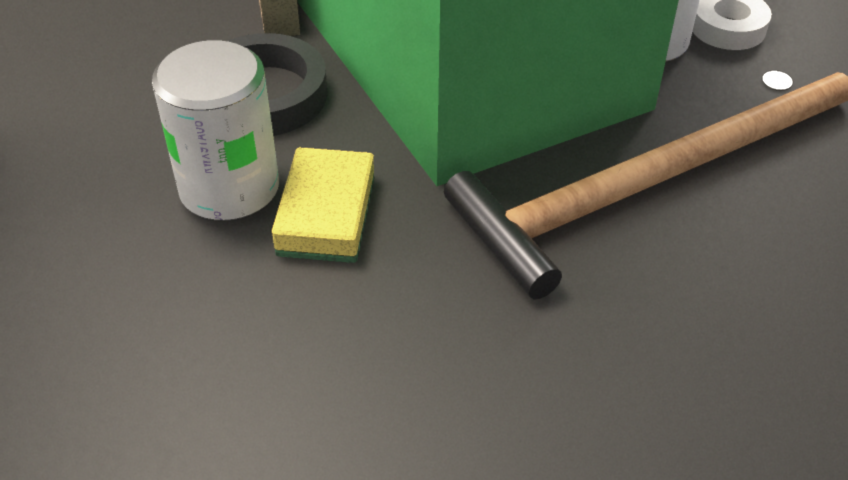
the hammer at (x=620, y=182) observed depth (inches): 28.5
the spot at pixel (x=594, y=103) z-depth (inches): 30.5
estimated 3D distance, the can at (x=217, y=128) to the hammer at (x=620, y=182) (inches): 11.3
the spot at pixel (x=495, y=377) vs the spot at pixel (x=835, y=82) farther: spot at pixel (x=835, y=82)
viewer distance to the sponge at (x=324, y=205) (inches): 27.6
